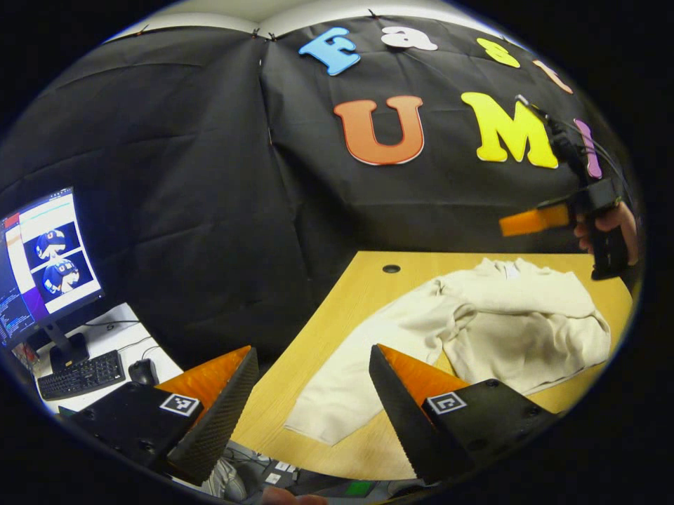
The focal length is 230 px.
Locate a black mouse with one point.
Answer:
(141, 371)

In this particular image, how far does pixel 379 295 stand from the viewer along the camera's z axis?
0.50m

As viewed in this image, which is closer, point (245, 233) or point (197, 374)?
point (197, 374)

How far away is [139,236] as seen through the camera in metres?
0.45

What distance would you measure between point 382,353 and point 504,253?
0.77 meters

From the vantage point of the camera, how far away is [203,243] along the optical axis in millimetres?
603

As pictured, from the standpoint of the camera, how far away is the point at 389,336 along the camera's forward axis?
355mm

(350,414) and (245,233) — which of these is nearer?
(350,414)

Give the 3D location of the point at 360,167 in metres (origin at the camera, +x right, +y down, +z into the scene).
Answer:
(0.084, -0.327, 0.709)

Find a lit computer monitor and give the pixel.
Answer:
(35,263)

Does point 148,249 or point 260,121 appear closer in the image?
point 148,249

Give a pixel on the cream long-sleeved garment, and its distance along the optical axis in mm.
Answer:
(487, 330), 299 mm

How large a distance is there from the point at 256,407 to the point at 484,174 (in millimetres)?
860

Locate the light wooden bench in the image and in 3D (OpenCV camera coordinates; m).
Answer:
[354, 294], at (0.041, 0.111, 0.519)

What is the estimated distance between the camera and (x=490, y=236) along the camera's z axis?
0.64 m

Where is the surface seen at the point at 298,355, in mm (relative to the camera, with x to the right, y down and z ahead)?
(-63, 198, 338)

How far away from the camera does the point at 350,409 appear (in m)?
0.22

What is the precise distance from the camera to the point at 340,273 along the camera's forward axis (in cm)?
91.7

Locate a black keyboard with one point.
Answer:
(80, 373)

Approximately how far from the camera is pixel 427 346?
313 millimetres

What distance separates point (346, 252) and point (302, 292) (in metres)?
0.26

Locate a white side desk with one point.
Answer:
[115, 337]

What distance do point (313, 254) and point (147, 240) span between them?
0.62 meters
